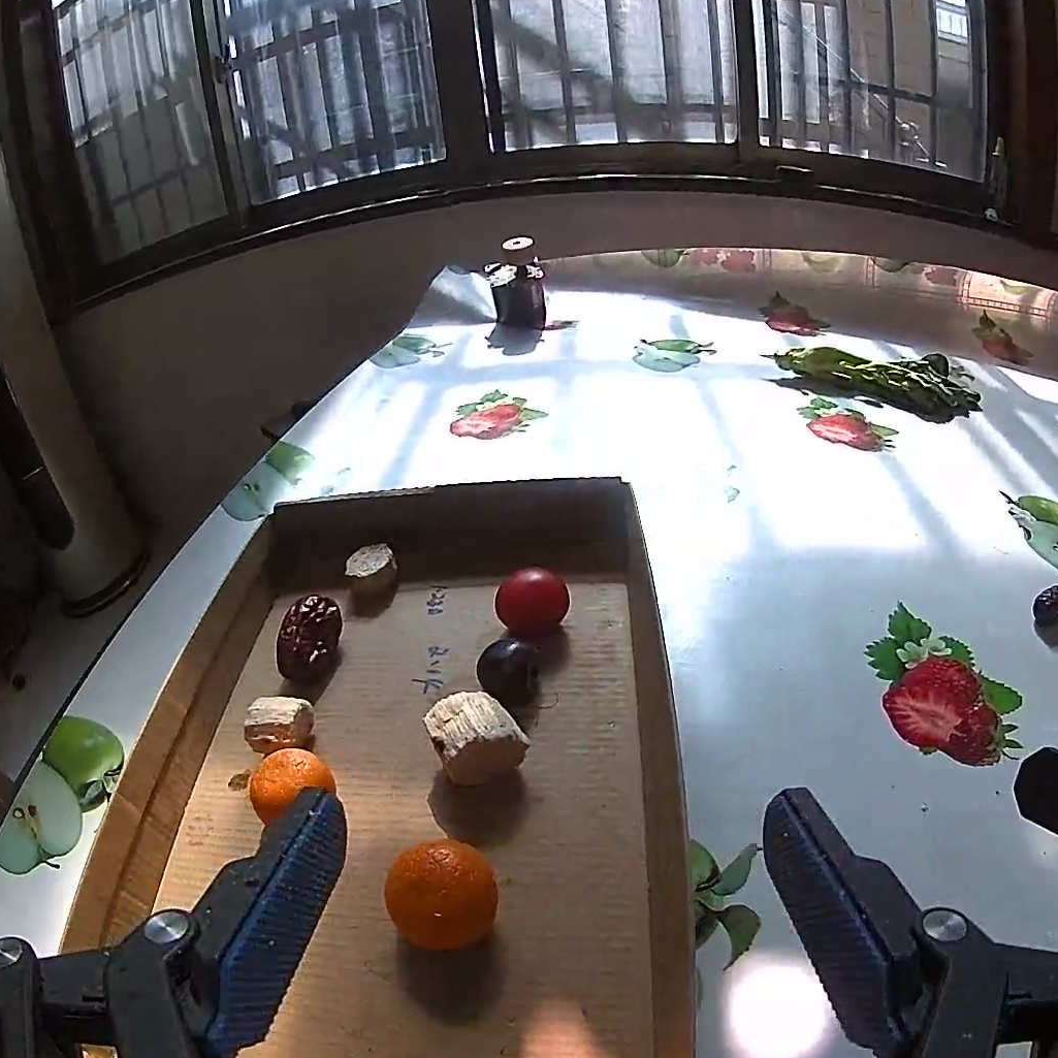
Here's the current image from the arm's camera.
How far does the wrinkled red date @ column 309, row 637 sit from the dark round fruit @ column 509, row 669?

approx. 9.4 cm

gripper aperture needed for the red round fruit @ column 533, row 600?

approx. 3.1 cm

